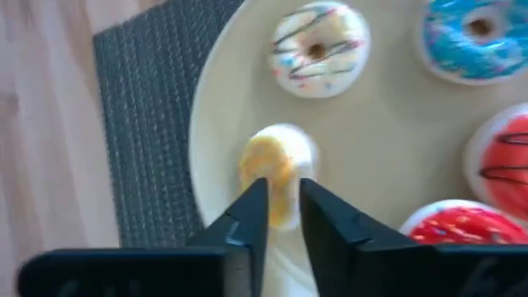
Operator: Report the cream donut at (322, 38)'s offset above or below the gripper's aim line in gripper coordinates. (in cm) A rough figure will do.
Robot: up 6
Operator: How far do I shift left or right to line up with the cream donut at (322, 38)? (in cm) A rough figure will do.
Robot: right 2
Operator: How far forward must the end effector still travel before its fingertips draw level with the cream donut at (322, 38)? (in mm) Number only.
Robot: 47
